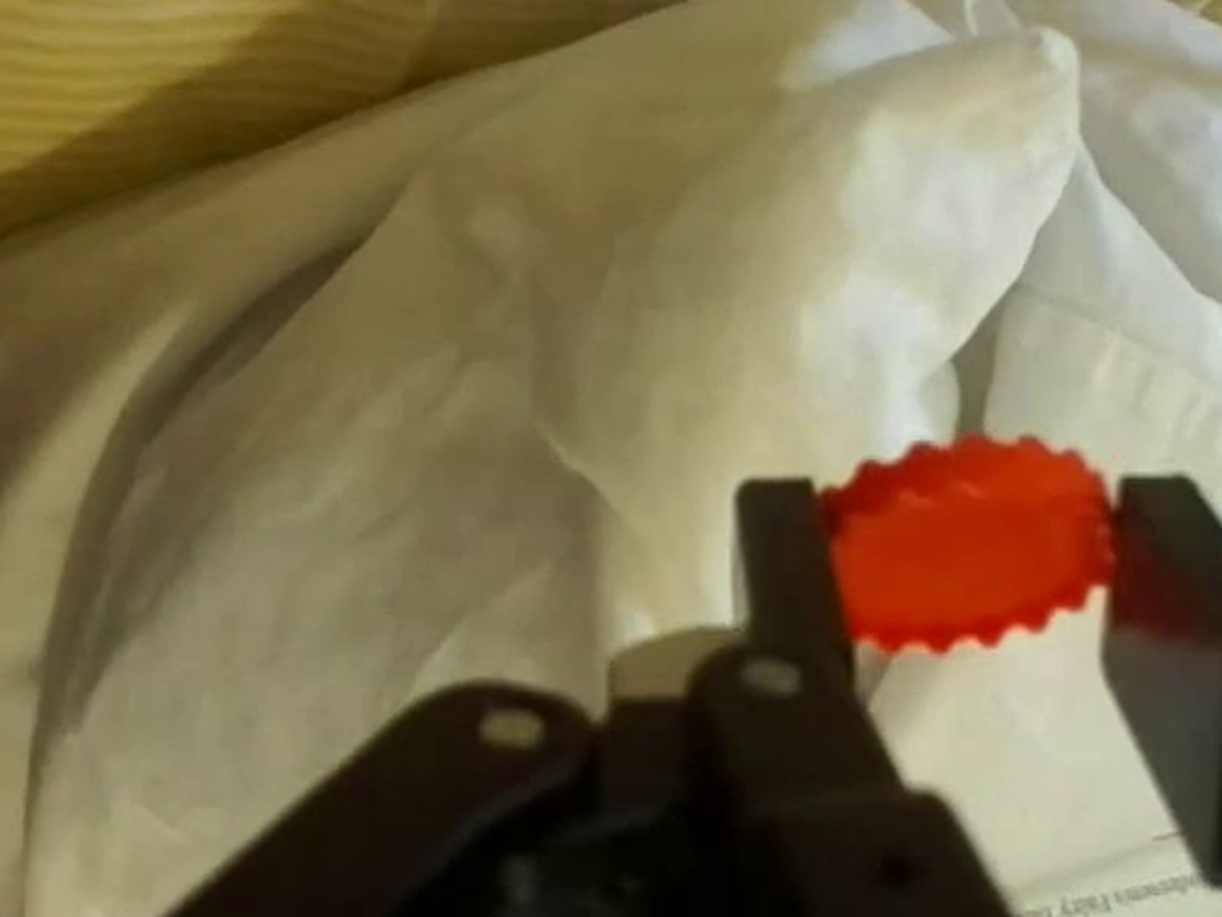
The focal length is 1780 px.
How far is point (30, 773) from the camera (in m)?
0.363
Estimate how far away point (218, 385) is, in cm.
34.5
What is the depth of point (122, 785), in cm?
34.7
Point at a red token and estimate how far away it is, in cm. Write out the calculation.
Pixel: (966, 523)
Edges: (955, 442), (988, 643)
Size in pixels = √((988 − 955)² + (643 − 442)²) = 204 px
Actual size ≈ 1.9 cm
Depth = focal length × actual size / size in pixels = 1780 × 1.9 / 204 = 16.6 cm
